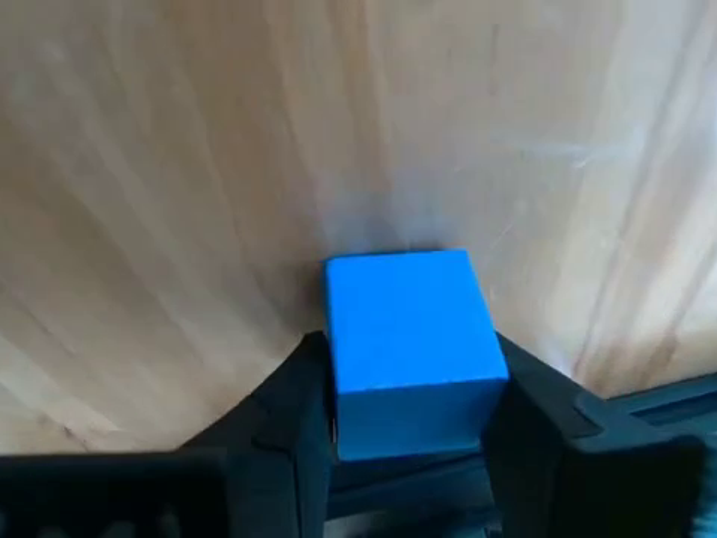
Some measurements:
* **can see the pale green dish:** False
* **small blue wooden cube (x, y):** (410, 347)
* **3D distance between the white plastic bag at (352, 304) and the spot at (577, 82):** Not in frame
